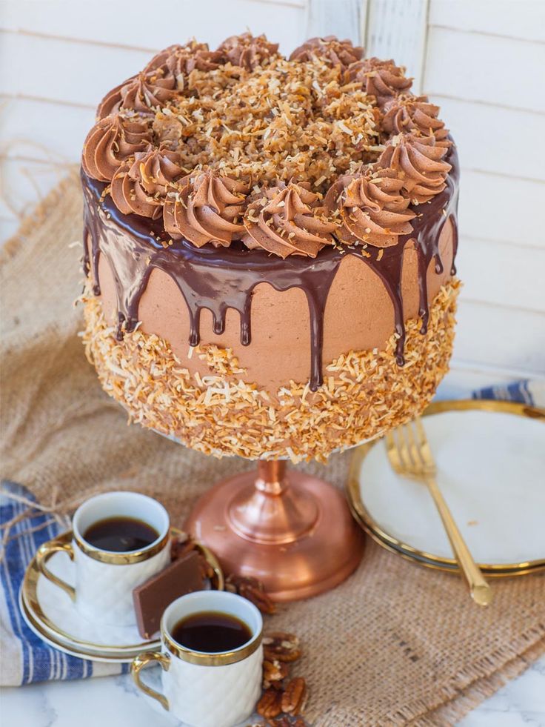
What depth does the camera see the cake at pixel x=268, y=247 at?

74.5 centimetres

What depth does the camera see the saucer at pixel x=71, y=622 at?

86.5 centimetres

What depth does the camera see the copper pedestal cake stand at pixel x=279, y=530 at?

91.6 centimetres

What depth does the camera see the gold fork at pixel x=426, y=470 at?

97.0 centimetres

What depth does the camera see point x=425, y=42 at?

98.9 centimetres

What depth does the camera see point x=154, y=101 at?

83.6 centimetres

